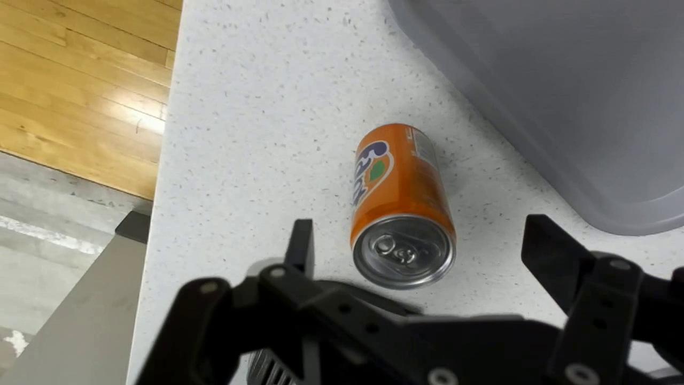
Prompt: Please estimate how far the Fanta at column 403, row 195 lies from the counter at column 256, row 134. Use centimetres.
Response: 13.5 centimetres

Prompt: How far is the spot at pixel column 624, row 56 from the tray at column 598, row 106 (centimetres)?
Response: 3.3 centimetres

Prompt: From where this photo was taken, how far away is the tray at column 598, row 106 (centimetres)?
Response: 25.7 centimetres

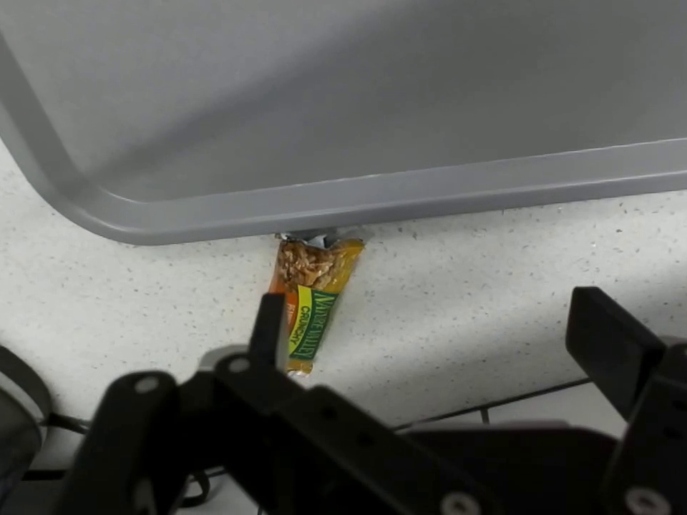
Prompt: Please estimate how far the spot at pixel column 257, row 406 lies from the snack bar at column 315, row 315. Use centimetres.
Response: 22.0 centimetres

Prompt: How far is the spot at pixel column 661, row 178 from the spot at pixel column 117, row 470 (centimetres)?
Response: 26.8 centimetres

Prompt: From where this photo was taken, how far away is the spot at pixel column 661, row 178 (centimetres)?
Response: 25.7 centimetres

